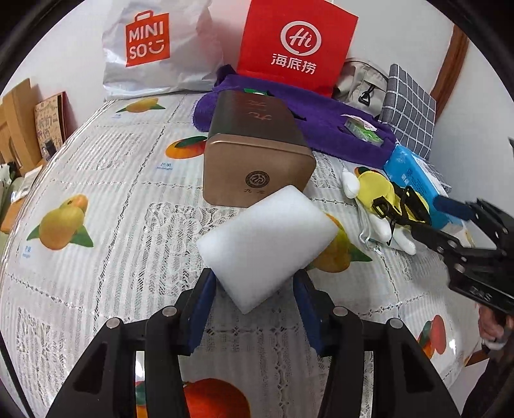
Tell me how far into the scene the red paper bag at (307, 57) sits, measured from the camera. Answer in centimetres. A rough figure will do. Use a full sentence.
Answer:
Seen from the camera, the red paper bag at (307, 57) lies at a depth of 29 centimetres.
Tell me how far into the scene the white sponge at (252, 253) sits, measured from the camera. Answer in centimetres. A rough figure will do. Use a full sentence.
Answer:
Seen from the camera, the white sponge at (252, 253) lies at a depth of 11 centimetres.
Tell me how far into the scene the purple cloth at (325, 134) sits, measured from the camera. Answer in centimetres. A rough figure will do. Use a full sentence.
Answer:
Seen from the camera, the purple cloth at (325, 134) lies at a depth of 23 centimetres.
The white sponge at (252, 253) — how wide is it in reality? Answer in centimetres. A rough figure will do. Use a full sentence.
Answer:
In reality, the white sponge at (252, 253) is 5 centimetres wide.
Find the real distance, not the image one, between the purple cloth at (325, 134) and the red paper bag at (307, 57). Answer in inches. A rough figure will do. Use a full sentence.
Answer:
As the crow flies, the purple cloth at (325, 134) to the red paper bag at (307, 57) is 9 inches.
